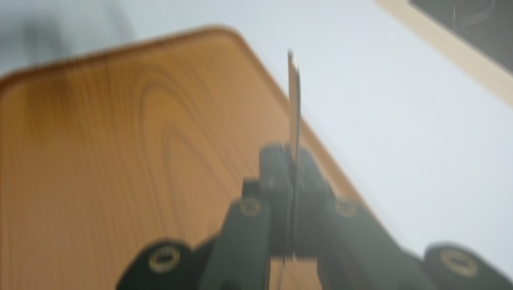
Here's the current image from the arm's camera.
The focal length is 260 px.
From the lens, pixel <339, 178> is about 22.9cm away.
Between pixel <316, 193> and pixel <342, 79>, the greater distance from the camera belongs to pixel <342, 79>.
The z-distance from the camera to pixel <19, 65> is 29.1cm.
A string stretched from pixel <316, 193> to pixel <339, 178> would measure 16.2cm.
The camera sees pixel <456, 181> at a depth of 24.3cm.
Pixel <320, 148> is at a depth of 24.2cm.
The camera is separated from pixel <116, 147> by 24.1cm.
